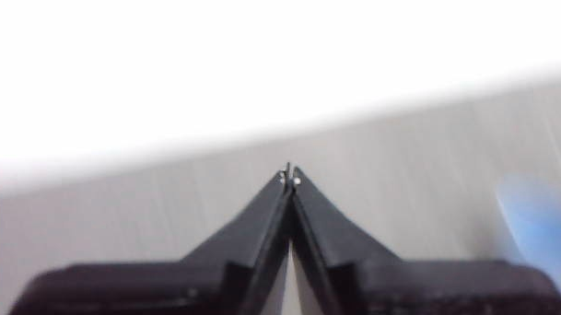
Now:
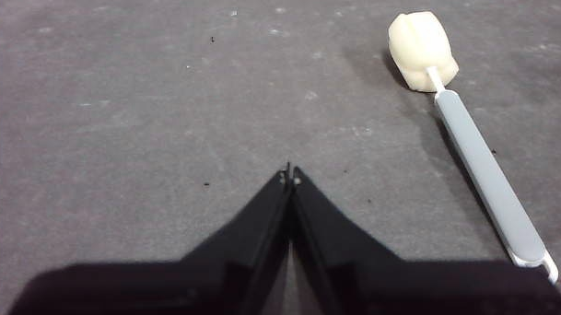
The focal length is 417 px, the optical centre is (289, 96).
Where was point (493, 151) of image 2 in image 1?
out of view
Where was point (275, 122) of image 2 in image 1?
out of view
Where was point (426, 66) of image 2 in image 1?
hidden
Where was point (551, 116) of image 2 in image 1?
hidden
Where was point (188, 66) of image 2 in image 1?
hidden
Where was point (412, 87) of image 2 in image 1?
hidden
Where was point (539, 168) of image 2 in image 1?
out of view
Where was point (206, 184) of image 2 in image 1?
out of view
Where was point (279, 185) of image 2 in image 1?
on the gripper
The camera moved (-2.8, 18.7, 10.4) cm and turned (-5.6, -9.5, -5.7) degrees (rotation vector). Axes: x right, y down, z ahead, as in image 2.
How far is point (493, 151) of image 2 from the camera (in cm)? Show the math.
Same point in image 1: out of view, so can't triangulate
Depth by eye: about 32.6 cm
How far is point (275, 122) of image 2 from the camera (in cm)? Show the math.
Same point in image 1: out of view, so can't triangulate
Depth by eye: about 36.0 cm
